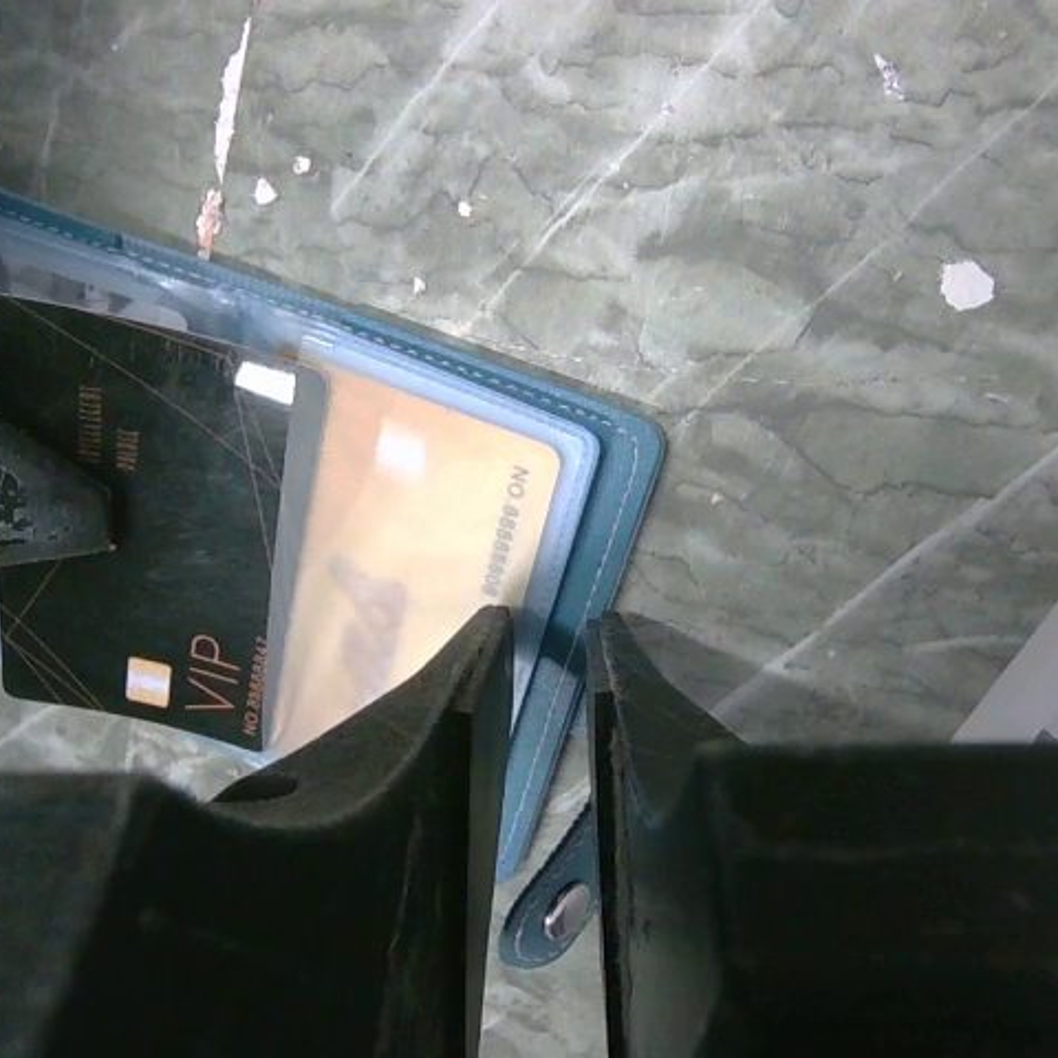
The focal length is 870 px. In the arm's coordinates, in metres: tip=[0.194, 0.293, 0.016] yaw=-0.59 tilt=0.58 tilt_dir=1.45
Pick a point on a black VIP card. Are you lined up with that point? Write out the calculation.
Black VIP card: pixel (128, 516)
Where the gripper would land: (564, 620)
Gap right in the picture ≈ -0.080 m
Gap up in the picture ≈ 0.014 m
Picture right, in the arm's axes = (cos(yaw), sin(yaw)) = (cos(-0.59), sin(-0.59)) = (0.831, -0.556)
Picture up, in the arm's axes = (-sin(yaw), cos(yaw)) = (0.556, 0.831)
Move = gap right × picture right + gap up × picture up = -0.080 × (0.831, -0.556) + 0.014 × (0.556, 0.831) = (-0.059, 0.056) m
New position = tip + move = (0.194, 0.293) + (-0.059, 0.056) = (0.135, 0.349) m
Distance to move = √((-0.059)² + 0.056²) = 0.081 m
Lined up (within 0.02 m)? 0.081 ≥ 0.02, so no
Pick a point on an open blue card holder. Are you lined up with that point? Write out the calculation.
Open blue card holder: pixel (616, 477)
Where the gripper would land: (564, 620)
Gap right in the picture ≈ 0.007 m
Gap up in the picture ≈ 0.025 m
Picture right, in the arm's axes = (cos(yaw), sin(yaw)) = (cos(-0.59), sin(-0.59)) = (0.831, -0.556)
Picture up, in the arm's axes = (-sin(yaw), cos(yaw)) = (0.556, 0.831)
Move = gap right × picture right + gap up × picture up = 0.007 × (0.831, -0.556) + 0.025 × (0.556, 0.831) = (0.020, 0.017) m
New position = tip + move = (0.194, 0.293) + (0.020, 0.017) = (0.214, 0.310) m
Distance to move = √(0.020² + 0.017²) = 0.026 m
Lined up (within 0.02 m)? 0.026 ≥ 0.02, so no
